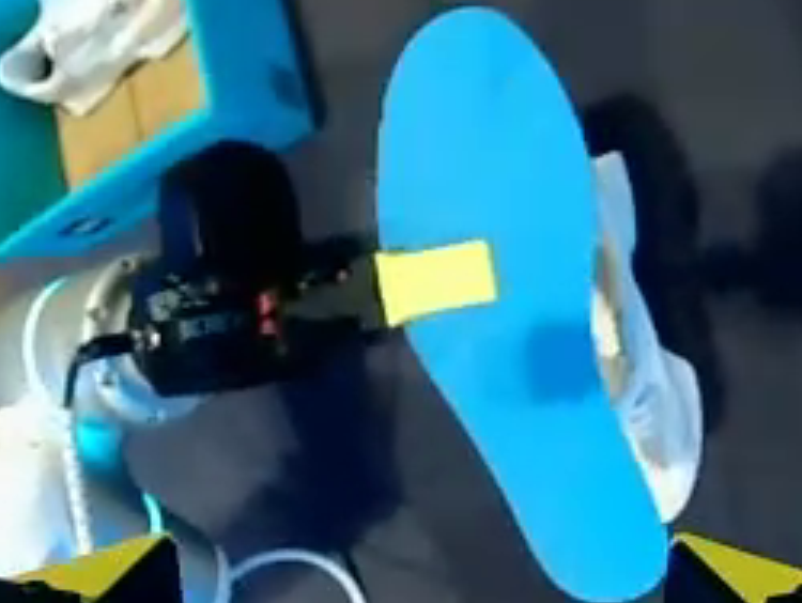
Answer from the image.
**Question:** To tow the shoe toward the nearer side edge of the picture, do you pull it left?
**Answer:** no

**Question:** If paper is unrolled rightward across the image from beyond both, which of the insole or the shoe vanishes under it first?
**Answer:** the insole

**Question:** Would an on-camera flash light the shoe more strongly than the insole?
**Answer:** no

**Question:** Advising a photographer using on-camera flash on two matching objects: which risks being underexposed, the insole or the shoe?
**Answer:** the shoe

